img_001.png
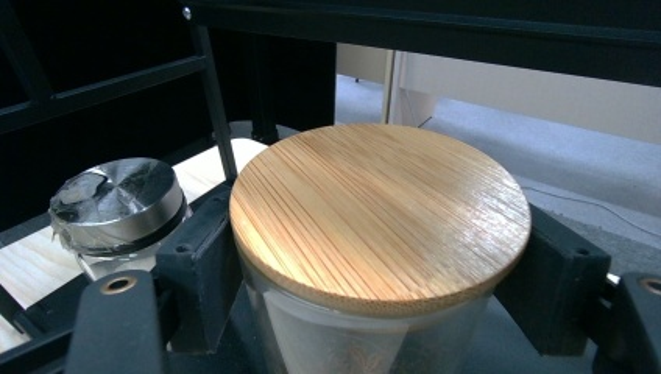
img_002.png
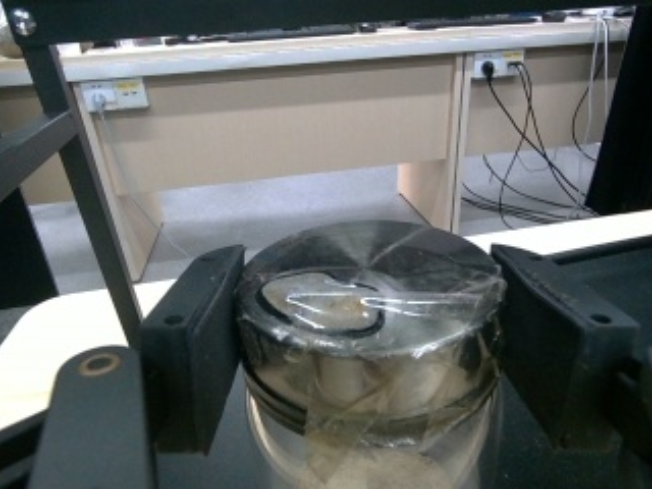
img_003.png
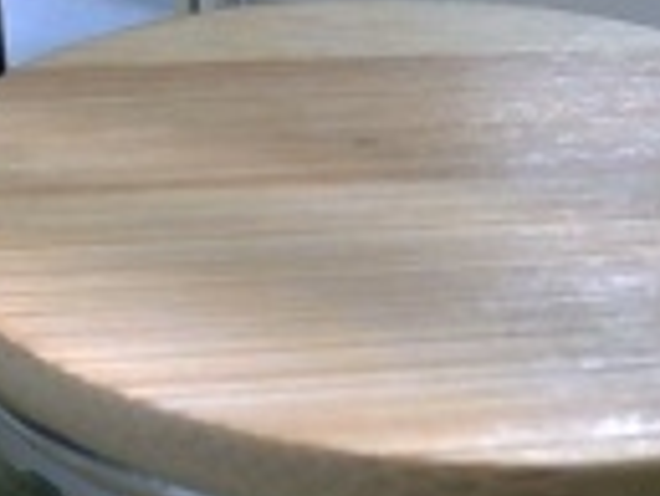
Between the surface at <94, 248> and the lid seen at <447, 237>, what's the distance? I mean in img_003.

Roughly 21 millimeters.

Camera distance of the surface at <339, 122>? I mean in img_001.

2064 millimeters from the camera.

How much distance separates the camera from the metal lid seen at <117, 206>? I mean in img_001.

It's about 152 millimeters away.

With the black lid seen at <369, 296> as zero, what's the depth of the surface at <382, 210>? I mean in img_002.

2031 millimeters, approximately.

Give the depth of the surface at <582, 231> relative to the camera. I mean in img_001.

Somewhere near 1318 millimeters.

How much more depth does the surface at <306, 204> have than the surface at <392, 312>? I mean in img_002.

My estimate is 2159 millimeters.

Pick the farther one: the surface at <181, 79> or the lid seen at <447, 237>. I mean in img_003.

I'd go with the surface at <181, 79>.

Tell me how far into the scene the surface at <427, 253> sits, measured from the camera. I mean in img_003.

The surface at <427, 253> sits about 65 millimeters away.

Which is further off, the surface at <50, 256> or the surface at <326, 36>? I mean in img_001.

The surface at <50, 256> sits farther back.

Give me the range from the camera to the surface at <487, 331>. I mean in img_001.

About 217 millimeters.

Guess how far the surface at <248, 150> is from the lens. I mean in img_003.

Roughly 76 millimeters from the viewpoint.

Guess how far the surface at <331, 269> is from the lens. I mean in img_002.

The surface at <331, 269> sits about 77 millimeters away.

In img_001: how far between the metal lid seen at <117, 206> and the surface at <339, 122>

1960 millimeters or so.

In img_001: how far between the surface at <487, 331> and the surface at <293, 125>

Roughly 1317 millimeters in a straight line.

